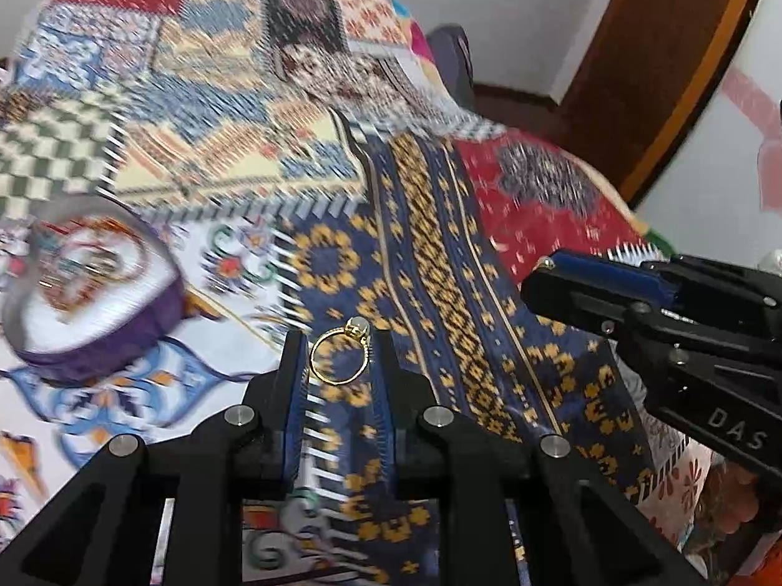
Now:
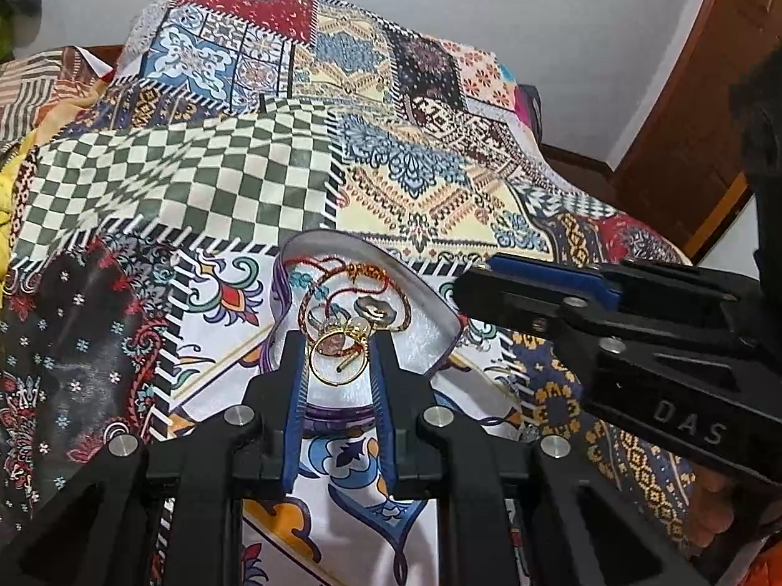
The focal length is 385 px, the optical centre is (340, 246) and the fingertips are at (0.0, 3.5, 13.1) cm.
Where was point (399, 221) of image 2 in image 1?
[168, 170]
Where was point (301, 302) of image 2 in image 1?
[42, 262]
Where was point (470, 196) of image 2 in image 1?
[261, 132]
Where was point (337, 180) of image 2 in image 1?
[117, 144]
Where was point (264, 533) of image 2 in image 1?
[17, 470]
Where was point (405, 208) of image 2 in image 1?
[177, 157]
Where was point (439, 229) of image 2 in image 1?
[211, 172]
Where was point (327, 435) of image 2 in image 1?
[70, 384]
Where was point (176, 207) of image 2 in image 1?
out of view
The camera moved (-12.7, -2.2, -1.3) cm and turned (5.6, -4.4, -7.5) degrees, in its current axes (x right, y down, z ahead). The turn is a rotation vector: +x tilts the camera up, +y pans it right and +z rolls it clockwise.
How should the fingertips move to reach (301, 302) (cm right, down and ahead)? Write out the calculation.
Match in image 1: (42, 262)
Lens distortion: too large to triangulate
Depth ≈ 18.0 cm
Right of the camera = (x - centre x) · depth / focal length = (301 - 340) · 18.0 / 385 = -1.8 cm
Down from the camera = (y - centre y) · depth / focal length = (302 - 246) · 18.0 / 385 = 2.6 cm
From the fingertips = (right, down, depth) - fingertips = (-1.8, 2.6, 18.0) - (0.0, 3.5, 13.1) = (-1.8, -0.9, 4.9) cm
Would the fingertips close on that exact spot? no
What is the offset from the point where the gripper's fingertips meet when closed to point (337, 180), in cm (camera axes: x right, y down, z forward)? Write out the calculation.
Match in image 1: (117, 144)
Lens distortion: too large to triangulate
Depth ≈ 26.0 cm
Right of the camera = (x - centre x) · depth / focal length = (337 - 340) · 26.0 / 385 = -0.2 cm
Down from the camera = (y - centre y) · depth / focal length = (180 - 246) · 26.0 / 385 = -4.5 cm
From the fingertips = (right, down, depth) - fingertips = (-0.2, -4.5, 26.0) - (0.0, 3.5, 13.1) = (-0.2, -8.0, 12.9) cm
Would the fingertips close on that exact spot? no
